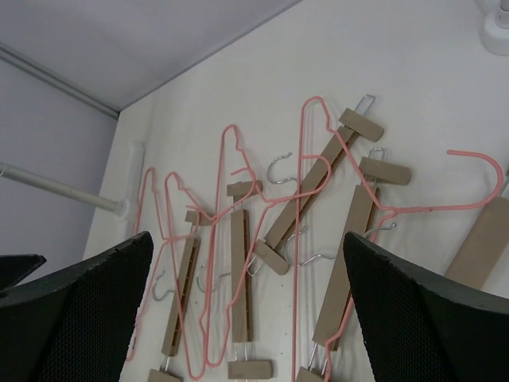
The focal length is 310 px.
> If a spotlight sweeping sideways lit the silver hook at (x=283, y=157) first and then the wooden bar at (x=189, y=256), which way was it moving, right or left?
left
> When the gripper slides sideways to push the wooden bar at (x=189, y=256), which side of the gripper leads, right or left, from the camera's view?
left
